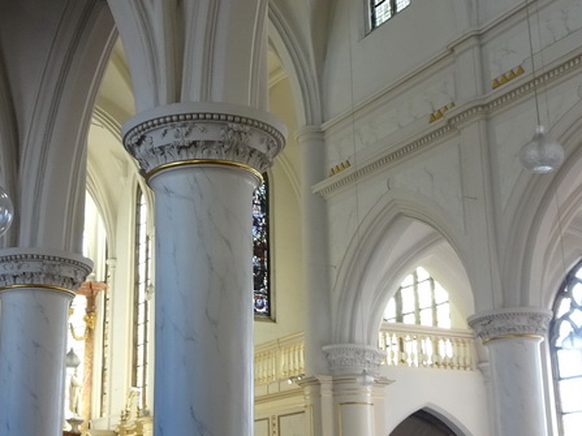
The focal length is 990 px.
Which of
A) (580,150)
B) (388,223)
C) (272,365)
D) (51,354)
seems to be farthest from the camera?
(272,365)

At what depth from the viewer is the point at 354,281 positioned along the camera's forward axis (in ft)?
53.8

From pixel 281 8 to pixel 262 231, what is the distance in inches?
228

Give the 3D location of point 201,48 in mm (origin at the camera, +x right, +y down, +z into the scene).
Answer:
(-665, -1247, 7343)

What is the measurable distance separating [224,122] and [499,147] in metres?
7.65

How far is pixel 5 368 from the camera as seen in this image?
10041 millimetres

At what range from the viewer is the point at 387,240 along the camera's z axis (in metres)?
16.2

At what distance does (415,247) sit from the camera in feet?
56.8

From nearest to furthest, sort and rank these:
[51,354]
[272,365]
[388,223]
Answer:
[51,354], [388,223], [272,365]

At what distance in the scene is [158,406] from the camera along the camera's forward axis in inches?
257

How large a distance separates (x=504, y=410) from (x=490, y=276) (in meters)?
1.82

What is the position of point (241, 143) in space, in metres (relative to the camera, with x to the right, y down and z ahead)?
(-0.35, -0.52, 7.02)

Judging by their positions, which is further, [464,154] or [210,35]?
[464,154]

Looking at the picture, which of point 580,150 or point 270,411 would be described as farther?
point 270,411

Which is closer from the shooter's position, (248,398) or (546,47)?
(248,398)

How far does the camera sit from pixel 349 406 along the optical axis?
16.2m

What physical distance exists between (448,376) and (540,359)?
21.5 feet

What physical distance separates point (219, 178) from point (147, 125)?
2.26 ft

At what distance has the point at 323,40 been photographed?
17.9 metres

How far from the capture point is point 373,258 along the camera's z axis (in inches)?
639

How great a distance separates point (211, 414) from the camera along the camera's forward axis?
20.9 ft

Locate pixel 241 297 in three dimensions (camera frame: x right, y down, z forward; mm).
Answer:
(-338, 543, 6733)

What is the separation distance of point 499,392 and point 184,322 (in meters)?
7.67
